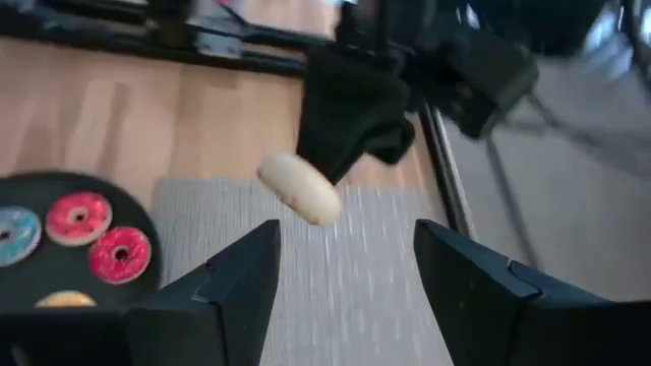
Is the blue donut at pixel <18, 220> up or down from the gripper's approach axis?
down
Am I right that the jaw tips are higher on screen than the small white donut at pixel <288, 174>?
no
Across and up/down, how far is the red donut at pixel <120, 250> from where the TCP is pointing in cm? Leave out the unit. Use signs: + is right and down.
(-19.9, 10.9)
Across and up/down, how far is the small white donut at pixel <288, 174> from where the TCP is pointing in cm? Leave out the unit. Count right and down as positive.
(-2.8, -0.4)
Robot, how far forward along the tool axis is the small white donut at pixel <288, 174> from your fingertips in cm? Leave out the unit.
5.6
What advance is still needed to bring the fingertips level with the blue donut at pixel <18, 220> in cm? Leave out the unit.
16.0
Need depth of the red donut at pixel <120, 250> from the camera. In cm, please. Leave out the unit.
30.4
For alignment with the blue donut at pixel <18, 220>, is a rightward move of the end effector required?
no
